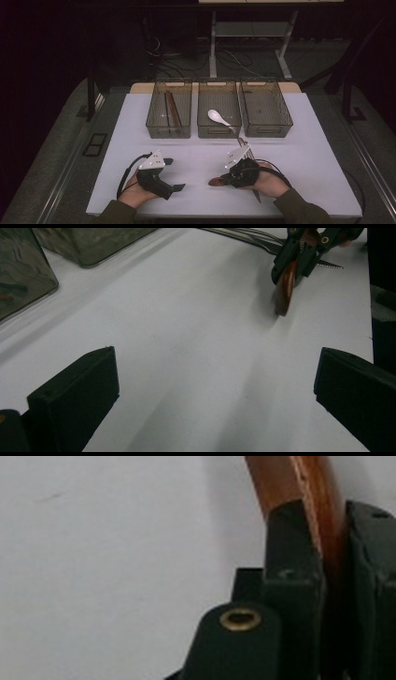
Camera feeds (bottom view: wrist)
the spot at pixel (165, 507) range from camera	131 mm
depth to the spot at pixel (363, 663)	77 mm
point-to-point distance the spot at pixel (351, 571)–the spot at pixel (348, 587)	3 mm
more distant: the spot at pixel (56, 571) or the spot at pixel (351, 571)	the spot at pixel (56, 571)
